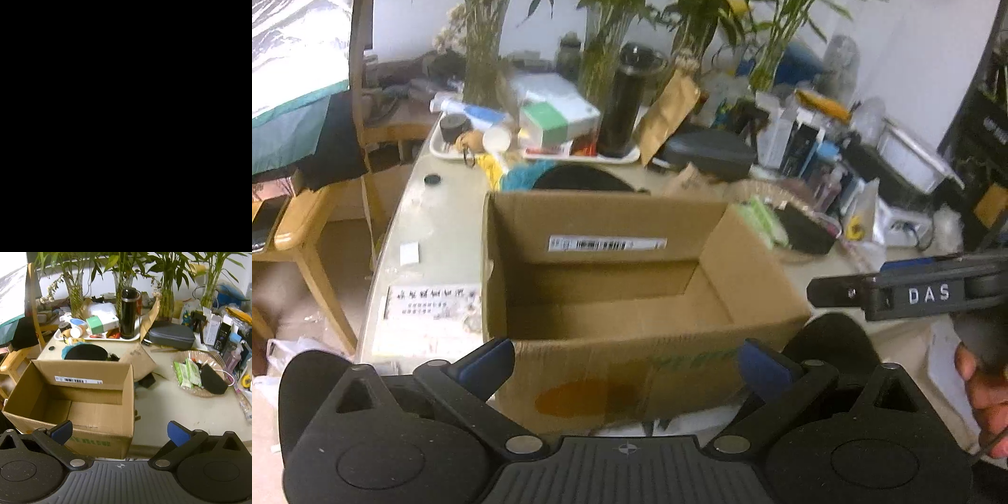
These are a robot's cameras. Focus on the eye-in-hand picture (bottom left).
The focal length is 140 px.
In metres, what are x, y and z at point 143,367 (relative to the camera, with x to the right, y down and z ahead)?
(0.052, -0.032, 0.423)

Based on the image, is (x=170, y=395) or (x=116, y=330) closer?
(x=170, y=395)

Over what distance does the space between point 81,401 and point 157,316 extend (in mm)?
581

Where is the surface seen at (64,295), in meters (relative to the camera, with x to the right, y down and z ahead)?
(-0.561, -0.782, 1.115)

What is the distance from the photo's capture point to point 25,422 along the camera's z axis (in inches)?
8.19

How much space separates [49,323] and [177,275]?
0.954 m

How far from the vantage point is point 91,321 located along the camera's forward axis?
2.000ft

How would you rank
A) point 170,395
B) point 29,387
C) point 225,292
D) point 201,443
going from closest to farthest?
point 201,443 < point 29,387 < point 170,395 < point 225,292

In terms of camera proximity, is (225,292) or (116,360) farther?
(225,292)

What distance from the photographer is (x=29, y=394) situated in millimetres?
300

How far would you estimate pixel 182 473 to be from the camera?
1.82 inches

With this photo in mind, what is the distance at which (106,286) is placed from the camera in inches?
41.66

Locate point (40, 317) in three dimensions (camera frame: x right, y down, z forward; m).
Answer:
(-0.654, -0.482, 0.918)

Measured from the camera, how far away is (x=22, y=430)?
0.244m

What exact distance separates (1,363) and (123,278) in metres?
0.757

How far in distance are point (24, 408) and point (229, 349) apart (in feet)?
2.495

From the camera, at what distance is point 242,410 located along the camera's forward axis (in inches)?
16.39

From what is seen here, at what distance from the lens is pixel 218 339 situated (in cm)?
58.5

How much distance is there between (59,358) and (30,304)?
48.6cm

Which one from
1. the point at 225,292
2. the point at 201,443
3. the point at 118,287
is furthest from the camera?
the point at 225,292

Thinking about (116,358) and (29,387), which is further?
(116,358)

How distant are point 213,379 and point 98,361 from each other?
388mm

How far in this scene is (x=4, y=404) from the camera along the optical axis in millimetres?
854
